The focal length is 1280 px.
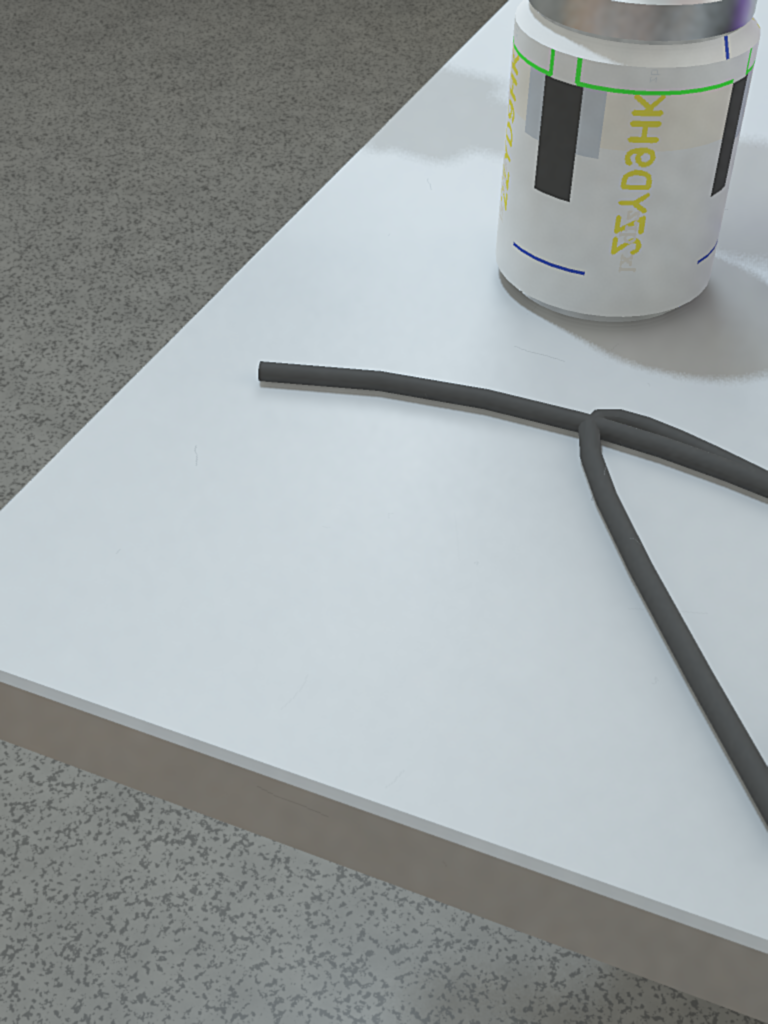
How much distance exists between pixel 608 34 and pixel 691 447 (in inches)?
5.15

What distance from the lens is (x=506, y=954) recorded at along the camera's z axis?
109.1 cm

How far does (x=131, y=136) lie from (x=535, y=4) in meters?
2.025

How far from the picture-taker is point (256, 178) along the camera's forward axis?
7.179 feet

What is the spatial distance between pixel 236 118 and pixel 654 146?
2.084 meters

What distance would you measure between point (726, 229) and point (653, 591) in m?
0.228

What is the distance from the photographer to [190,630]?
343mm

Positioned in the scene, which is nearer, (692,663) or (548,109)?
(692,663)

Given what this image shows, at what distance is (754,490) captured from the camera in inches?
15.27

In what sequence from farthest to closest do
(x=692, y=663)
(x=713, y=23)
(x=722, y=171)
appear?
(x=722, y=171) > (x=713, y=23) > (x=692, y=663)

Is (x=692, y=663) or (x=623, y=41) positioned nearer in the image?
(x=692, y=663)

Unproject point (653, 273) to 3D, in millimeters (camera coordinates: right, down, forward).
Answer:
(94, -83, 446)

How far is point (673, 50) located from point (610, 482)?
5.40 inches

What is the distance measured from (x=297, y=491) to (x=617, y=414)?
107mm

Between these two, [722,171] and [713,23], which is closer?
[713,23]

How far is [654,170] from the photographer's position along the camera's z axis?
420 millimetres

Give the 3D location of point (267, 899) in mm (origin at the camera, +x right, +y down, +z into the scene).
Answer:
(-103, 342, 1127)

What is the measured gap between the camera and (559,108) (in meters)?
0.417

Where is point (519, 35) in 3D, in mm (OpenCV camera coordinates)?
(45, -158, 423)

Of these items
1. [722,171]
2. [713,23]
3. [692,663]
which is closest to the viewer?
[692,663]

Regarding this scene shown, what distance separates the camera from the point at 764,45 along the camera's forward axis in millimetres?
673

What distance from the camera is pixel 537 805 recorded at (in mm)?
302

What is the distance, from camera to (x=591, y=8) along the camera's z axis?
39.5 centimetres
